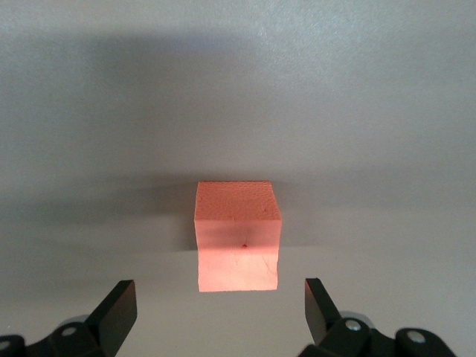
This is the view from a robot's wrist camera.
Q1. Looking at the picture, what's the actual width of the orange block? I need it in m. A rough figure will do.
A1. 0.05 m wide.

